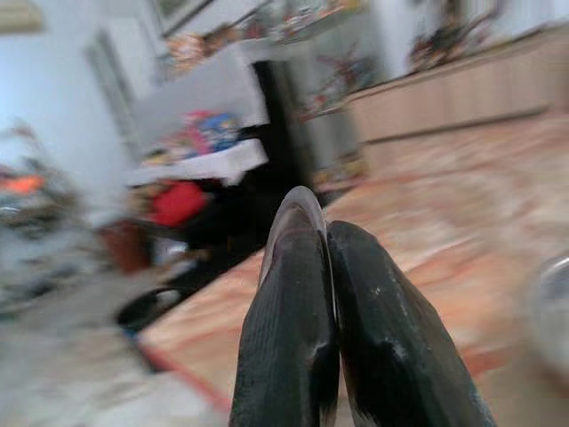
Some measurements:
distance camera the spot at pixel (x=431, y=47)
1.109 metres
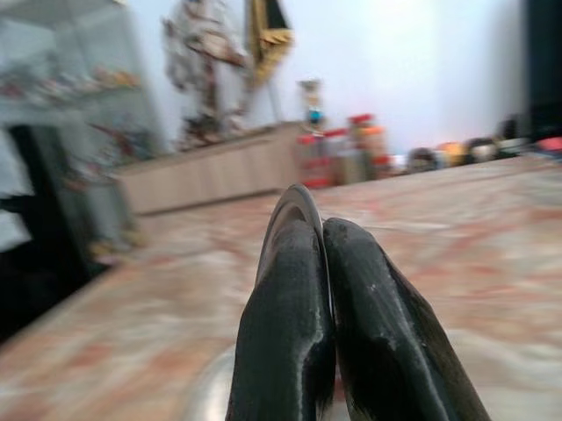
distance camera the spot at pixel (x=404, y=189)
0.850 metres
